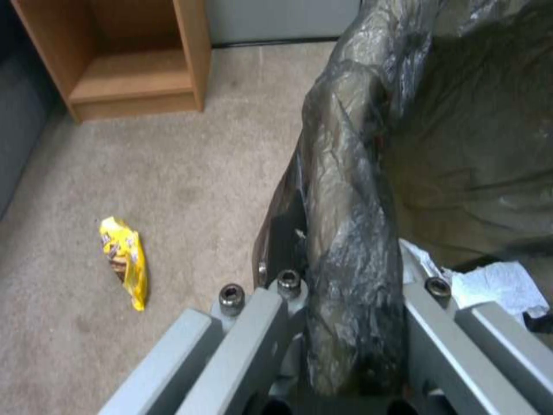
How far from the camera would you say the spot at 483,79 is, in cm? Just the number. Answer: 17.7
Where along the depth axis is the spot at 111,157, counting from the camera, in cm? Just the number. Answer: 79.1
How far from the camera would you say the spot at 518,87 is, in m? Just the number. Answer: 0.181
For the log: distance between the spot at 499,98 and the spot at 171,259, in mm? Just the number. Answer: 589
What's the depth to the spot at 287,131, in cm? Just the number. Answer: 81.3
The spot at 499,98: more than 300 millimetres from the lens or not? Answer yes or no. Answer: no
